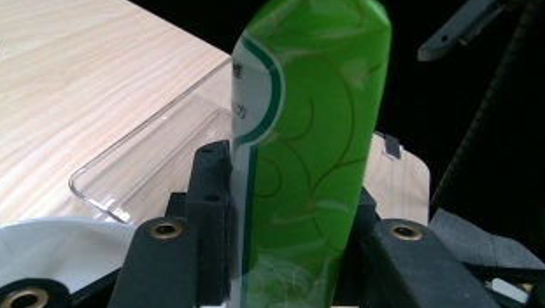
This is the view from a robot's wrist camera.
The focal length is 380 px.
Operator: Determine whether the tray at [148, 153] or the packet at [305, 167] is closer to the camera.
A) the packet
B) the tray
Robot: A
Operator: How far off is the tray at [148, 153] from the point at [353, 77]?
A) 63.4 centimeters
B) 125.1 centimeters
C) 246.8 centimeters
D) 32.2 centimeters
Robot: D
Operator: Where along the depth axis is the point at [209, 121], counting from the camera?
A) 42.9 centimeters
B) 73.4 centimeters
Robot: A
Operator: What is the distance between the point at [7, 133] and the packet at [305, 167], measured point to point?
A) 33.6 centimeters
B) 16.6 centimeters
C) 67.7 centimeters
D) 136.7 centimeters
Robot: A
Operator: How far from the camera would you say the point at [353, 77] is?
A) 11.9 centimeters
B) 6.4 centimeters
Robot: B
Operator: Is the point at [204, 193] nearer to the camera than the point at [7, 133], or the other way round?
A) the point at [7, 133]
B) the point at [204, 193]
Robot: B
